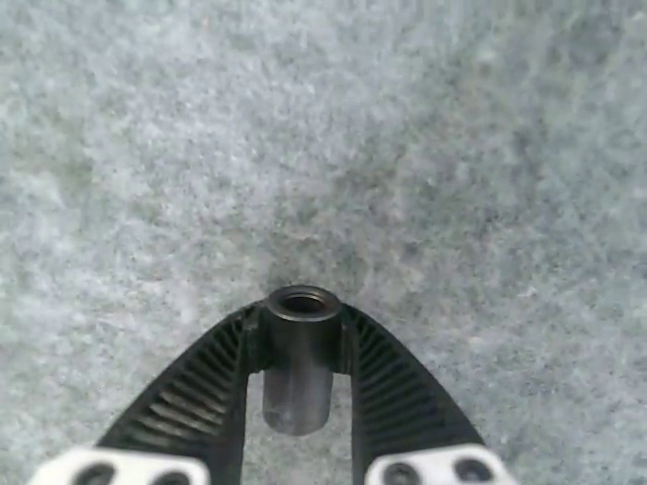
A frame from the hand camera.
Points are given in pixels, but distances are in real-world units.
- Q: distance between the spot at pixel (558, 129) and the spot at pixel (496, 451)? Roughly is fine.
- Approx. 99 mm
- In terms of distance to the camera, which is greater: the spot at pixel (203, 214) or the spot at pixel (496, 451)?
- The spot at pixel (496, 451)
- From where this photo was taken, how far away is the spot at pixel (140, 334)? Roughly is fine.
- Approx. 131 mm
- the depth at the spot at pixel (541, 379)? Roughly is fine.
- Approx. 138 mm
